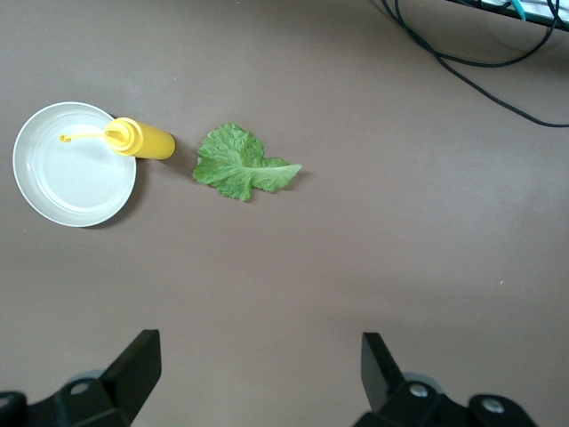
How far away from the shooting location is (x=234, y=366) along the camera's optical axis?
0.61 m

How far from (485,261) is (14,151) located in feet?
2.62

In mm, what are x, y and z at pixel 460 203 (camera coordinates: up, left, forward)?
(20, -294, 578)

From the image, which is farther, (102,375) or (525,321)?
(525,321)

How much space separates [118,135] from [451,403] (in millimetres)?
430

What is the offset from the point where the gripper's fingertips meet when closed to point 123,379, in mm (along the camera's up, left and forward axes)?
(4, 45, -48)

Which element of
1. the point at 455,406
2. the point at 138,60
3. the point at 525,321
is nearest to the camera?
the point at 455,406

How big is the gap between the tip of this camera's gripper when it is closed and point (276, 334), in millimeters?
465

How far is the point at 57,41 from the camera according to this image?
21.78 inches

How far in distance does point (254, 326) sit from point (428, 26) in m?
0.58

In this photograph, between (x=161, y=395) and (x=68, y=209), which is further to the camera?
(x=161, y=395)

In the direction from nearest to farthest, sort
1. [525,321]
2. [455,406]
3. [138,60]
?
1. [455,406]
2. [138,60]
3. [525,321]

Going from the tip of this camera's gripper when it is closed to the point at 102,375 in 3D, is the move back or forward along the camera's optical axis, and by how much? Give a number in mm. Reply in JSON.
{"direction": "back", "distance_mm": 48}

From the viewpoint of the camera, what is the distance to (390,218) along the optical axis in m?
0.58

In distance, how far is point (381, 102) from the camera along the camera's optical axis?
56.1 cm

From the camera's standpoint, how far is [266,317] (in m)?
0.60

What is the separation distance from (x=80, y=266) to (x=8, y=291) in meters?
0.14

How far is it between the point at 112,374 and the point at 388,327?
560mm

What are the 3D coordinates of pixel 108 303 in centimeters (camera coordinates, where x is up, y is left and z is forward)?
(-15.6, 31.2, 59.9)

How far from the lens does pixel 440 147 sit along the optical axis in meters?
0.57

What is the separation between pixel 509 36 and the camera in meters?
0.55

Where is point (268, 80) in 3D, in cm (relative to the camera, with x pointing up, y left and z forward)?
(21.8, 2.9, 55.7)

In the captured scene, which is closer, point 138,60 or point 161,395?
point 138,60

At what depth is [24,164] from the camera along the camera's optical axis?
555mm

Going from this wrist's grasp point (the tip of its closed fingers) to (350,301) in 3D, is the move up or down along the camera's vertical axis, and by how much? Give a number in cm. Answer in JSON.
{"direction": "down", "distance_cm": 9.0}

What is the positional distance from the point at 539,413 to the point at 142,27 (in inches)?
37.59

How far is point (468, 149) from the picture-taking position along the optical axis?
569mm
